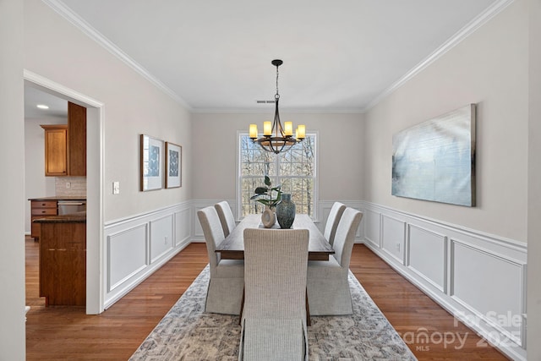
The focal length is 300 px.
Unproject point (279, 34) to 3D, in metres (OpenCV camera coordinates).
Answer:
(0.08, -1.33, 2.73)

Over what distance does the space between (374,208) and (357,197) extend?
2.15 ft

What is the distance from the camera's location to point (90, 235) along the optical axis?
2.84 meters

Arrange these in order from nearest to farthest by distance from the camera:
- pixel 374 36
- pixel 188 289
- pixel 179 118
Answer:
pixel 374 36
pixel 188 289
pixel 179 118

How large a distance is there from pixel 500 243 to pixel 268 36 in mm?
2569

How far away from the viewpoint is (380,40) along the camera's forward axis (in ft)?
9.32

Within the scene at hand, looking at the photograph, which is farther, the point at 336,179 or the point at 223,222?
the point at 336,179

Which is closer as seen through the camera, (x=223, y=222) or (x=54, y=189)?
(x=223, y=222)

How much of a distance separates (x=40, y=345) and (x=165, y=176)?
2.56 m

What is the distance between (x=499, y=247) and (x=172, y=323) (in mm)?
2722

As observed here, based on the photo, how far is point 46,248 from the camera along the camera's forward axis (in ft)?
9.67

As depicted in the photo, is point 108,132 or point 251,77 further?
point 251,77

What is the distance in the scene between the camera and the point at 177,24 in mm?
2580

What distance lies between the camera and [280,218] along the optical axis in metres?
3.02

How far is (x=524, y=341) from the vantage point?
204 centimetres

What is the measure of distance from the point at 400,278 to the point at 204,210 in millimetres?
2681

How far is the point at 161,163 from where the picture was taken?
4352mm

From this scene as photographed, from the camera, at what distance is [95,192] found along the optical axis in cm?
284

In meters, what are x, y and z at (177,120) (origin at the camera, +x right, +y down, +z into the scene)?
(-1.56, -1.00, 5.01)

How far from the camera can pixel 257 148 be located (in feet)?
19.1

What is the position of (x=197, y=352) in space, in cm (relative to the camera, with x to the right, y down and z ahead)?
(-54, 127, 222)

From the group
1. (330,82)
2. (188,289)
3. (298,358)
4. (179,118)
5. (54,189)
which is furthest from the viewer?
(54,189)

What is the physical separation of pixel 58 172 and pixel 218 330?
5.08 m
